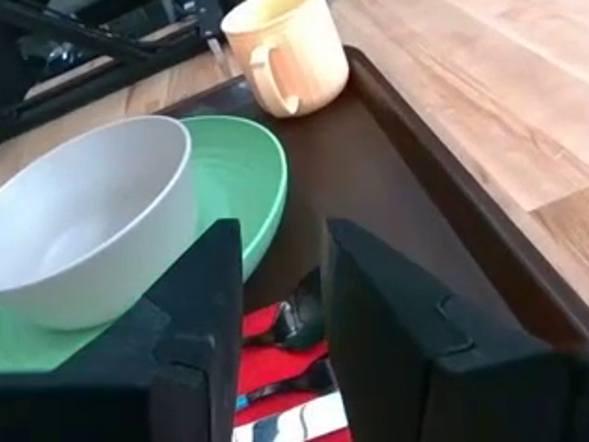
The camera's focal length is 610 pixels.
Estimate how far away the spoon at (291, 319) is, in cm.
30.5
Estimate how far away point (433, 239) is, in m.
0.32
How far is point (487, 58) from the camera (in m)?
0.47
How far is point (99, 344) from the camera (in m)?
0.06
